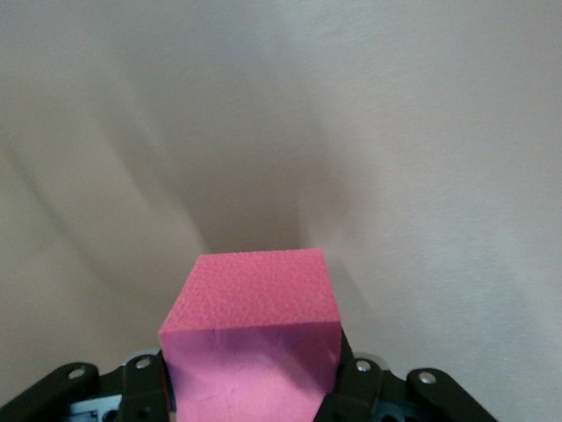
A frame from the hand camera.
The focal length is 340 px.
Seen from the camera, the pink block at (249,344) lies at a depth of 111 millimeters.
The camera sees the surface at (174,204) at a depth of 222 millimeters.
The real-world distance between the pink block at (249,344) and the surface at (29,371) is approximately 294 millimeters.
When the surface at (25,228) and the surface at (471,219) are compared by camera distance, the farther is the surface at (25,228).
The depth of the surface at (357,159) is 190 millimeters.
Judging by eye, the surface at (416,168) is 184 millimeters from the camera.
The surface at (29,371) has a depth from the camera of 294 millimeters.
